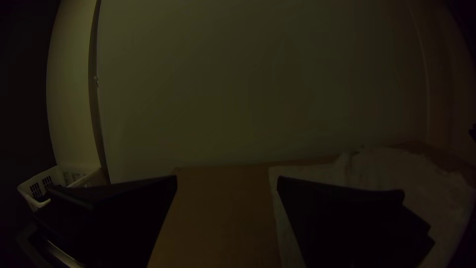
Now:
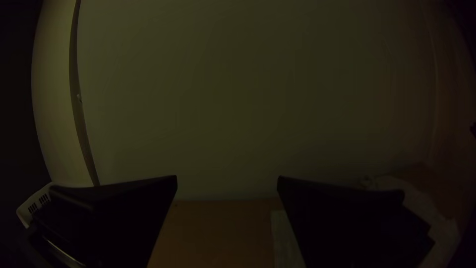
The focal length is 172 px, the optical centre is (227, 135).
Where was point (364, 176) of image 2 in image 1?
[358, 146]
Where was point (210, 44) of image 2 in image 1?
[212, 27]
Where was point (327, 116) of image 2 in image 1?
[314, 84]
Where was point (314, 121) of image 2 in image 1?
[302, 88]
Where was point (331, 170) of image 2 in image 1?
[324, 136]
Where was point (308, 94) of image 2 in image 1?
[294, 64]
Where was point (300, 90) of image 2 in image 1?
[286, 61]
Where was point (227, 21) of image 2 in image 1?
[226, 10]
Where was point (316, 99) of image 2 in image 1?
[302, 68]
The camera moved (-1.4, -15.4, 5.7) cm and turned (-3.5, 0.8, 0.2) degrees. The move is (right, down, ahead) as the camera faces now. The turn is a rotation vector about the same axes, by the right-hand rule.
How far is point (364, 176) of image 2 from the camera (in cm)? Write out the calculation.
Same point in image 1: (358, 146)
Lens distortion: too large to triangulate
Estimated depth ≈ 50.3 cm
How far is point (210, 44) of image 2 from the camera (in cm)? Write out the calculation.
Same point in image 1: (212, 27)
Lens distortion: too large to triangulate
Estimated depth ≈ 41.8 cm
